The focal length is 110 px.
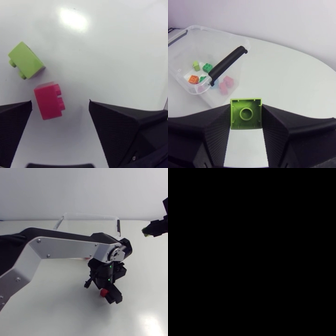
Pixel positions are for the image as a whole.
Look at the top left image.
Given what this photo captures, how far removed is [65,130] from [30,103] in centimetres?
6.0

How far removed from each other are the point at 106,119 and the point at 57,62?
0.082 metres

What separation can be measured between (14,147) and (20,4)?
0.552 feet

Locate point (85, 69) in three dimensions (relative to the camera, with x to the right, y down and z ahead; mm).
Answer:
(2, -18, 130)

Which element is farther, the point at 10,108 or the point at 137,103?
the point at 137,103

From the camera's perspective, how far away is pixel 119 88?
148mm

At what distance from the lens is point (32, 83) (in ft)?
0.372

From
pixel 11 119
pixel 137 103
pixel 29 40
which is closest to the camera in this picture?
pixel 11 119

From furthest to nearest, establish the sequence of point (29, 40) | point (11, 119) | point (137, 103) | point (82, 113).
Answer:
point (137, 103)
point (82, 113)
point (29, 40)
point (11, 119)

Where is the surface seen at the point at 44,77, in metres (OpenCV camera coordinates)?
(-0.046, -0.007, 0.117)

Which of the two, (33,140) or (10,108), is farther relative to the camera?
(33,140)

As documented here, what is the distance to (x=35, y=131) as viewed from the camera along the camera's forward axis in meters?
0.121

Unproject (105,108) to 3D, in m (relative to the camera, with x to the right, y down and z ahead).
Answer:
(0.018, 0.019, 0.082)

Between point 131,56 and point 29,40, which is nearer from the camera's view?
point 29,40

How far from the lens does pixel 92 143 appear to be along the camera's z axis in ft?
0.487

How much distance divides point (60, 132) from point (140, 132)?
0.368 ft

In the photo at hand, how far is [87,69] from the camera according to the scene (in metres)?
0.130

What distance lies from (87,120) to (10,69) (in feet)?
0.393

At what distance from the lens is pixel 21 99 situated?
0.111 metres

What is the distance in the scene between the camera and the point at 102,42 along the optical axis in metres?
0.132

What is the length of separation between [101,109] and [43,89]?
5.4 cm

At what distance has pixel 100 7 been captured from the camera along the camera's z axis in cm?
12.6

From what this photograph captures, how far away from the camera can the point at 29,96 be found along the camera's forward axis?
114 mm
